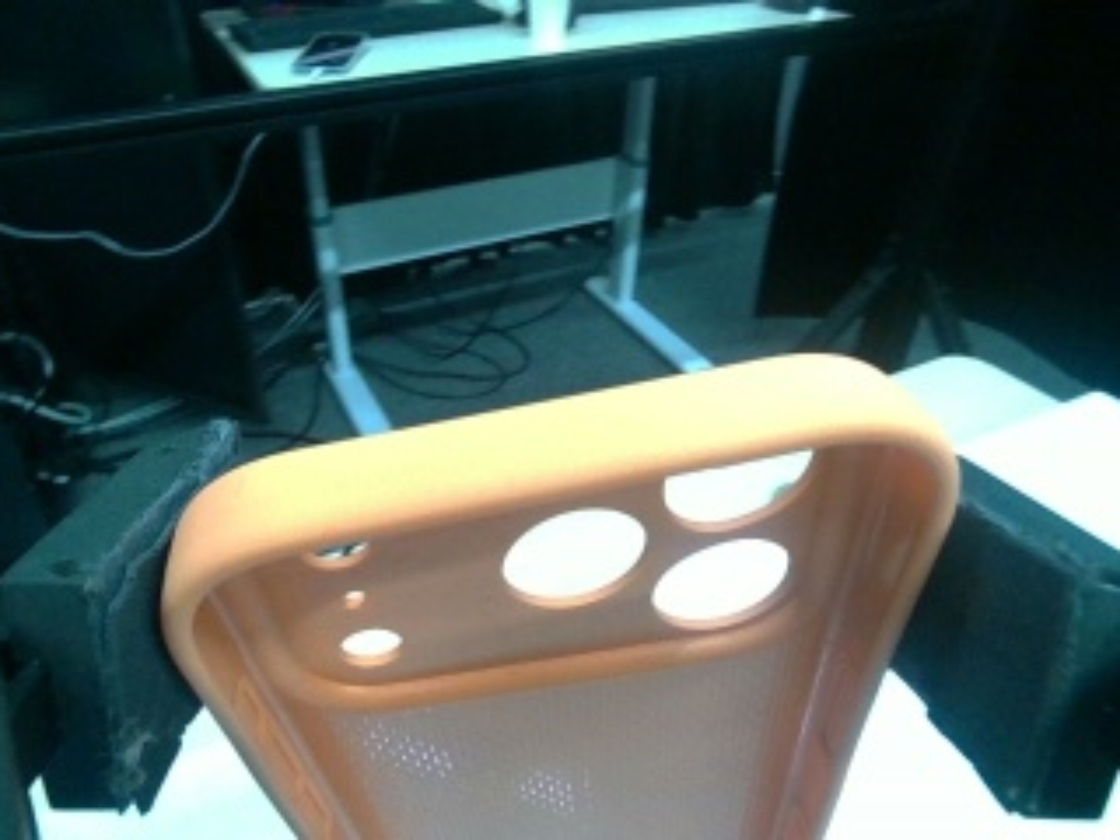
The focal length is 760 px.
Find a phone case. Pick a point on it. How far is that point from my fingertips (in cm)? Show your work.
Where the fingertips would meet: pixel (537, 470), depth: about 11.4 cm
Phone case: pixel (572, 631), depth: about 8.5 cm
Forward = object depth - fingertip depth = 8.5 - 11.4 = -2.9 cm
Right of the fingertips: about 0.2 cm
Down from the fingertips: about 1.6 cm
Total distance = sqrt(forward^2 + right^2 + down^2) = sqrt((-2.9)^2 + 0.2^2 + 1.6^2) = 3.3 cm
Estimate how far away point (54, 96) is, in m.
1.123
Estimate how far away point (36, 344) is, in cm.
138.1
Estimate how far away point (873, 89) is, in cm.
135.9
